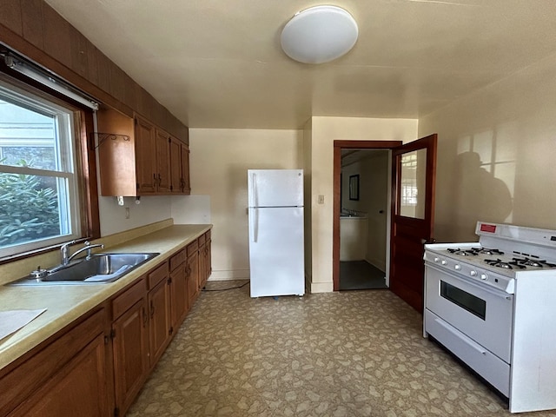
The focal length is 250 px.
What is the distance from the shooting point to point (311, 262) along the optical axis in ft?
11.3

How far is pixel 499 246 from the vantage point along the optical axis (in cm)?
209

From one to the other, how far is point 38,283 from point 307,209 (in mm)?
2988

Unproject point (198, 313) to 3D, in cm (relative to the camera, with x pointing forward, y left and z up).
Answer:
(288, 91, -120)

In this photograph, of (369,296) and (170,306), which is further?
(369,296)

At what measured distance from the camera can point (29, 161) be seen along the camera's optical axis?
63.9 inches

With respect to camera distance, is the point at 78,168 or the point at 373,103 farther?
the point at 373,103

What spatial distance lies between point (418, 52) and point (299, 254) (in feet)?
7.77

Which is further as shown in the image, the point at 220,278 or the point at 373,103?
the point at 220,278

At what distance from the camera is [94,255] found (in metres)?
1.89

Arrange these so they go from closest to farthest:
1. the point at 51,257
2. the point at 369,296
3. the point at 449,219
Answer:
the point at 51,257 → the point at 449,219 → the point at 369,296

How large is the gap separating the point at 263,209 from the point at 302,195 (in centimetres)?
53

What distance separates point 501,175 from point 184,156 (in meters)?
3.57

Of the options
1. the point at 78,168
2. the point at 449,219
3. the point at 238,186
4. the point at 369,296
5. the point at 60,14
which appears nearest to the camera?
the point at 60,14

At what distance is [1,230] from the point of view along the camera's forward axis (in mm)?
1425

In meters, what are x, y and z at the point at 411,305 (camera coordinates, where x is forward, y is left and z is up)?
(3.00, -1.60, -1.16)

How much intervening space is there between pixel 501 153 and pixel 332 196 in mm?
1728

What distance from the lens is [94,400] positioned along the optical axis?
120 cm

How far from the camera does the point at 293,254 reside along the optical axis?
325 centimetres

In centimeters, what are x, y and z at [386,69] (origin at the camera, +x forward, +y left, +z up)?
(202, -87, 112)

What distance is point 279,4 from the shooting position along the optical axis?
1.33m

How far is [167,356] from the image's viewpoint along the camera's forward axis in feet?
6.98

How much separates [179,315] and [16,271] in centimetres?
133
